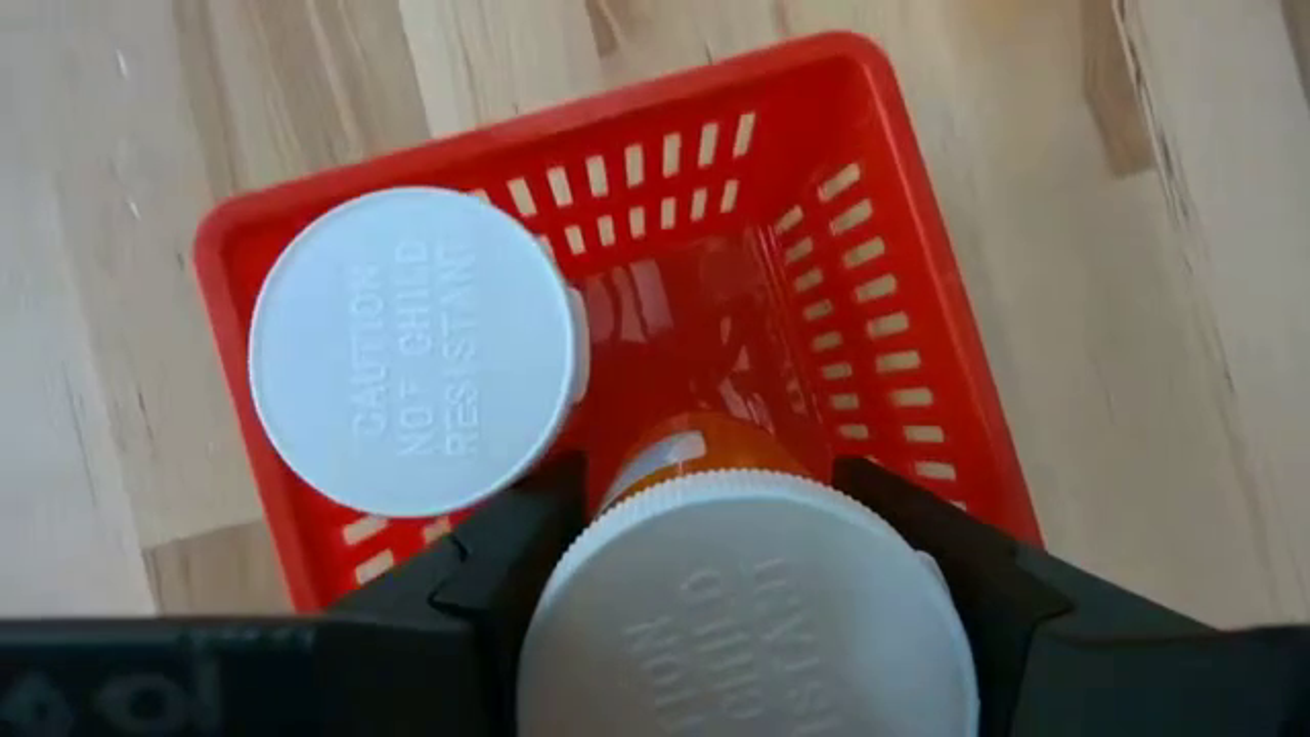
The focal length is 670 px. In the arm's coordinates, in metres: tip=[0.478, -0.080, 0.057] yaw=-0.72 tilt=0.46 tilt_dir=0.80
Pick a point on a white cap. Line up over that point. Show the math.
White cap: at (737, 615)
Where the gripper would land: (720, 490)
Offset right in the picture ≈ -0.003 m
Offset up in the picture ≈ -0.010 m
Picture right, in the arm's axes = (cos(yaw), sin(yaw)) = (cos(-0.72), sin(-0.72)) = (0.752, -0.659)
Picture up, in the arm's axes = (-sin(yaw), cos(yaw)) = (0.659, 0.752)
Move = offset right * picture right + offset up * picture up = -0.003 * (0.752, -0.659) + (-0.010) * (0.659, 0.752) = (-0.009, -0.006) m
New position = tip + move = (0.478, -0.080) + (-0.009, -0.006) = (0.469, -0.086) m
Length of the move = sqrt((-0.009)^2 + (-0.006)^2) = 0.011 m
Already lined up (within 0.02 m)? 0.011 < 0.02, so yes
